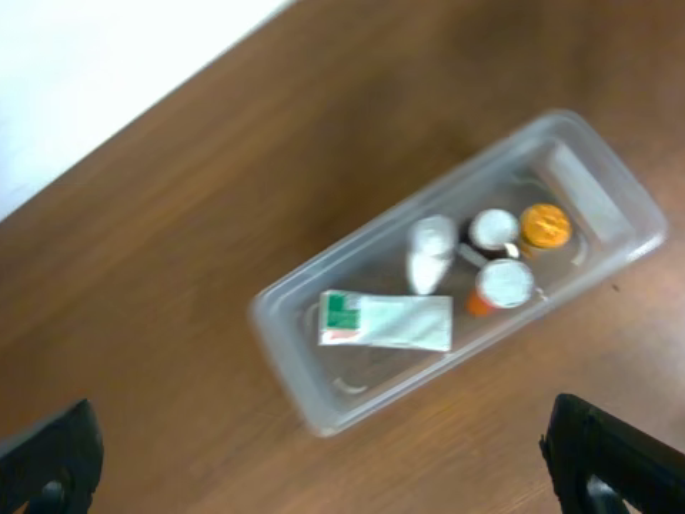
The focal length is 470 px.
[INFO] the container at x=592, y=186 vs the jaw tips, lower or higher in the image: higher
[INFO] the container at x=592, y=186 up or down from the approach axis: down
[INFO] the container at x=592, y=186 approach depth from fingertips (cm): 31.9
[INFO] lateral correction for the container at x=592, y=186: right
